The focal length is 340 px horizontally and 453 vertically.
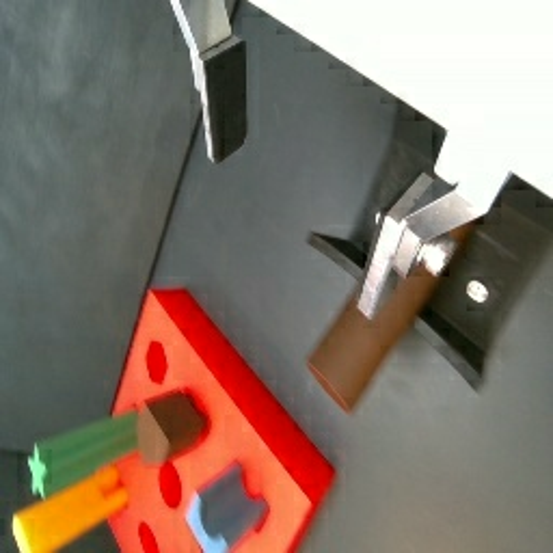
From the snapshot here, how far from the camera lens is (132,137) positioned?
375mm

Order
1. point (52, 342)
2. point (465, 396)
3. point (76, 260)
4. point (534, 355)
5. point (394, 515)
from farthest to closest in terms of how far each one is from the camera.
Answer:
point (52, 342) → point (76, 260) → point (394, 515) → point (465, 396) → point (534, 355)

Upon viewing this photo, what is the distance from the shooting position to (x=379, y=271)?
4.58 inches

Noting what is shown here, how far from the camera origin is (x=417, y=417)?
0.261 meters

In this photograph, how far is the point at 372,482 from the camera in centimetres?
28.1

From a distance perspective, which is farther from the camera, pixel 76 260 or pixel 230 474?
pixel 76 260

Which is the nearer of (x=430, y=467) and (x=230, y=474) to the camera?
(x=430, y=467)

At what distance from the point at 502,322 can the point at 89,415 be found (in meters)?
0.506

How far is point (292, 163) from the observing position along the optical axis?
0.321 m

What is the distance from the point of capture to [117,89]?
356 millimetres

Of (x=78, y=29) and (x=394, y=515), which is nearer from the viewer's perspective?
(x=394, y=515)

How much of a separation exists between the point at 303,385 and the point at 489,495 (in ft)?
0.501

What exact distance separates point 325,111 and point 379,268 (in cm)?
21.7

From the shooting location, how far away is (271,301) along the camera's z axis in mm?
337

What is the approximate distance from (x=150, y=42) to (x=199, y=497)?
0.330m

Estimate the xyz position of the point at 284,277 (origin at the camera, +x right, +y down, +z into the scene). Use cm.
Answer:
(1.3, -0.1, 32.8)

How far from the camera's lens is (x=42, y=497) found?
0.458 m

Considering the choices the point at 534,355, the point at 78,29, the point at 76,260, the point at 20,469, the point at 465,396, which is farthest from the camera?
the point at 20,469

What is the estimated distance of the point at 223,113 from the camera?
135mm

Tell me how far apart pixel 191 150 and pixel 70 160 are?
132 mm

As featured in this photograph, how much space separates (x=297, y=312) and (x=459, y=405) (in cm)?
14.3

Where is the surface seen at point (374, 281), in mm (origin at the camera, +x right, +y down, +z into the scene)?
(37, 1, 121)

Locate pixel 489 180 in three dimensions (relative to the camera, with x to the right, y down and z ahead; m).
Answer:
(0.055, -0.018, 0.083)
